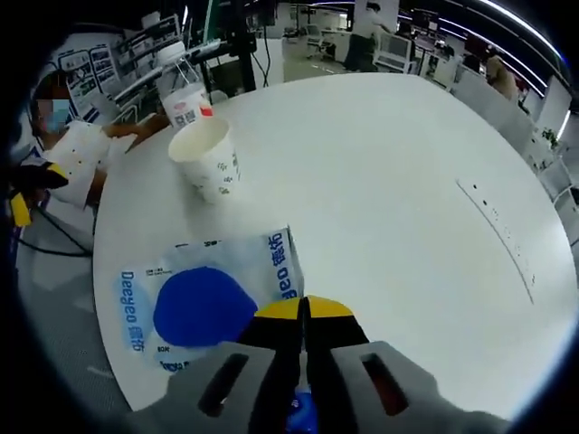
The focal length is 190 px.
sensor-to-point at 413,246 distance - 0.176 meters
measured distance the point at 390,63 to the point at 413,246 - 2.880 meters
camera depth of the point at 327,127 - 0.290 meters
